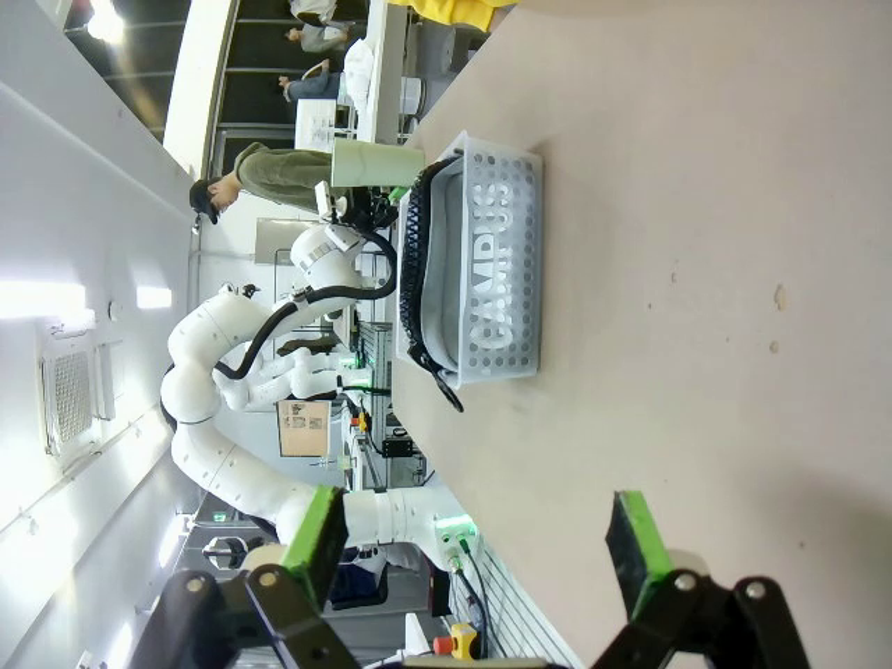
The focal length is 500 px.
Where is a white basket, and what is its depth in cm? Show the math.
Position in the image: (481, 303)
Edges: (479, 381), (484, 142)
Apparent span = sqrt((484 - 479)^2 + (381 - 142)^2) = 239 px
True span ≈ 20.2 cm
Depth = focal length * true span / apparent span = 500 * 20.2 / 239 = 42.3 cm
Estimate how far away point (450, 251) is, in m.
0.440
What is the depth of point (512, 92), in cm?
48.5
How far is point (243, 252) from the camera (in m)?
4.714
